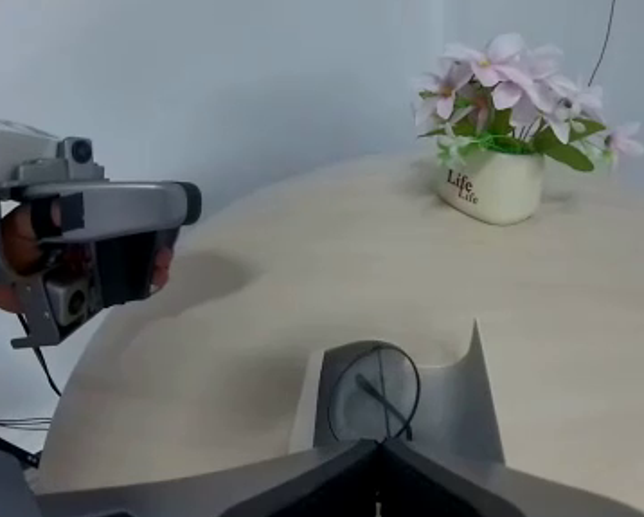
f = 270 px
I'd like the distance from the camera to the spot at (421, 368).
roughly 15.1 centimeters
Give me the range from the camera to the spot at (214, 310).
roughly 24.8 centimeters
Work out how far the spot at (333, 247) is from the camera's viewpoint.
roughly 28.7 centimeters
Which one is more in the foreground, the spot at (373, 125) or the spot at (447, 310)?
the spot at (447, 310)
